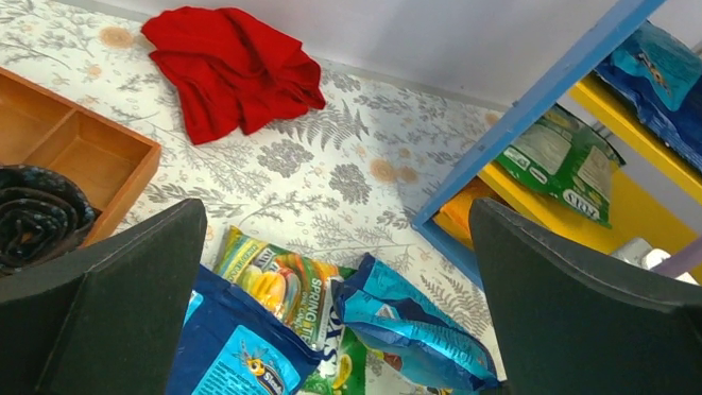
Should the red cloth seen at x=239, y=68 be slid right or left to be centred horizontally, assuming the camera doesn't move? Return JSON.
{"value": "right"}
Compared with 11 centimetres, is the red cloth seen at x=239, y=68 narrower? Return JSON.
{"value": false}
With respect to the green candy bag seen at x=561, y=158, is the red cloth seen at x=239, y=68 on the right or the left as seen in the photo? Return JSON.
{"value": "left"}
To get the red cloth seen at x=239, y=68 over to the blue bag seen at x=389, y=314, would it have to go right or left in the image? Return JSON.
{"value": "right"}
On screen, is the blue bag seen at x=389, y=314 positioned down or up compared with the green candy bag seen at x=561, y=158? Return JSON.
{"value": "down"}
